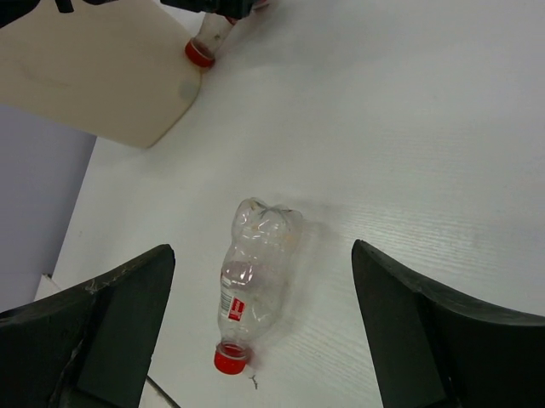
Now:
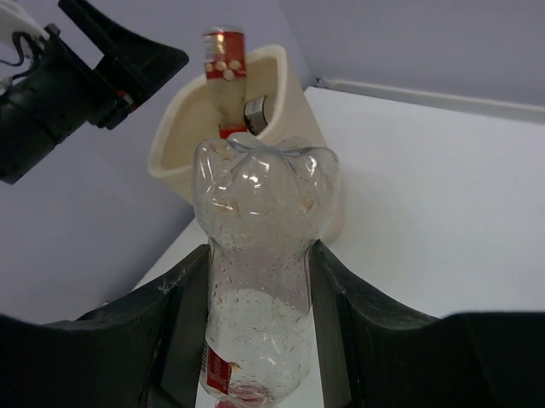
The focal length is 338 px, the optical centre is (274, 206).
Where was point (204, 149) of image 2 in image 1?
moved
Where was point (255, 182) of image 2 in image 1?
moved
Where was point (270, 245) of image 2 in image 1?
moved
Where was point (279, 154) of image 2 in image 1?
moved
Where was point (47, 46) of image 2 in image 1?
moved
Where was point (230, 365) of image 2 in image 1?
moved
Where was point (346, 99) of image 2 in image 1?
out of view
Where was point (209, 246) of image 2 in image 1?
on the gripper
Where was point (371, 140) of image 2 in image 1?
out of view
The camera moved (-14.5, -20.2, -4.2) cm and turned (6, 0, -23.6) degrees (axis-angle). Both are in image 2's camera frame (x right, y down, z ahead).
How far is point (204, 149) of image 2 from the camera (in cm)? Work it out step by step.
Same point in image 1: it moved, so can't triangulate
Depth ≈ 12.6 cm
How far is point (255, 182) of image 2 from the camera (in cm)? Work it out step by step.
Same point in image 1: it moved, so can't triangulate
Depth ≈ 12.1 cm
